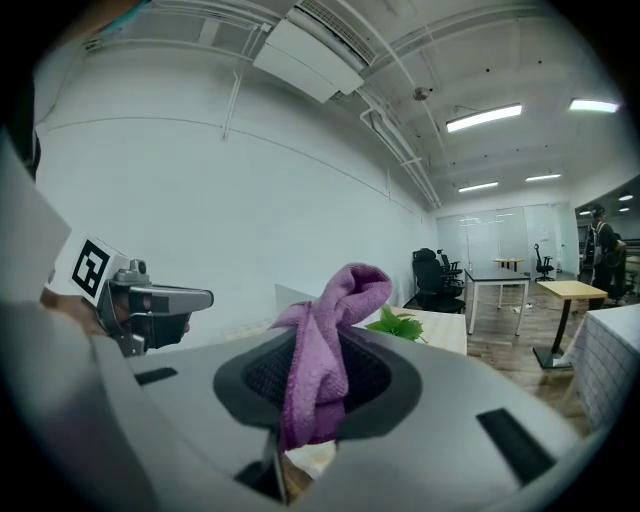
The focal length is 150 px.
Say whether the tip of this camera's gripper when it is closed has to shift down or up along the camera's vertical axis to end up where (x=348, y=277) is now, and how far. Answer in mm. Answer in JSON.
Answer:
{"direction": "up", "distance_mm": 34}

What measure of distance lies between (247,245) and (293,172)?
754 mm

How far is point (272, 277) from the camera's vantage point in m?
1.07

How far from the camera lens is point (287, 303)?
0.68 m

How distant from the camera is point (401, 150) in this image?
199.9 centimetres

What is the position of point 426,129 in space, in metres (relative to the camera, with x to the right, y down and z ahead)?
(2.305, -2.694, 2.288)

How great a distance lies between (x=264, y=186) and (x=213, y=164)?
0.40m

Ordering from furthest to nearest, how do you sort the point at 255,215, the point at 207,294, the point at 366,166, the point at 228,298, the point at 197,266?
the point at 366,166 > the point at 255,215 > the point at 228,298 > the point at 197,266 > the point at 207,294

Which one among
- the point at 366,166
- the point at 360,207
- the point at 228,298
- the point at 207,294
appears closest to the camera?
the point at 207,294

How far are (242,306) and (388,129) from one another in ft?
8.42

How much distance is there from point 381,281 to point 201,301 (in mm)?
208

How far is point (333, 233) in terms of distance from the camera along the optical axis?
150.9cm

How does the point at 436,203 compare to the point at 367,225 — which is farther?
the point at 436,203

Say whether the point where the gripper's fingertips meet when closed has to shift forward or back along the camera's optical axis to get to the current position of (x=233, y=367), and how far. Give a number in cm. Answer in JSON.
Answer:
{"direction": "back", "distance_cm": 6.0}

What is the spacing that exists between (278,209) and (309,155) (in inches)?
27.98

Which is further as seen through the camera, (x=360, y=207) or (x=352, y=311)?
(x=360, y=207)

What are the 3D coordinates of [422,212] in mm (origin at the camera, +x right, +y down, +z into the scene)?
(3233, -1309, 4135)

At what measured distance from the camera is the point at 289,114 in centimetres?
120.2

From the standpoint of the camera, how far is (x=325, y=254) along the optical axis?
1.42 meters

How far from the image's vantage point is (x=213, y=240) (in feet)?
2.68

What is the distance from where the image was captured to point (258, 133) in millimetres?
1004

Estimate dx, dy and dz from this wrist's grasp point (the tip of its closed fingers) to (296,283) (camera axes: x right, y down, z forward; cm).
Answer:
(-18.1, 18.6, 109.3)

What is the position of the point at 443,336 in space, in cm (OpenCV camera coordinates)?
(54.3, 36.3, 50.3)

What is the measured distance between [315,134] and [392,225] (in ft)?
6.30

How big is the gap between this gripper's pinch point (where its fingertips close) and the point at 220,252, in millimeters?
960

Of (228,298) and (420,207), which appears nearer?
(228,298)

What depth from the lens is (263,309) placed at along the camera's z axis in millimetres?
1003
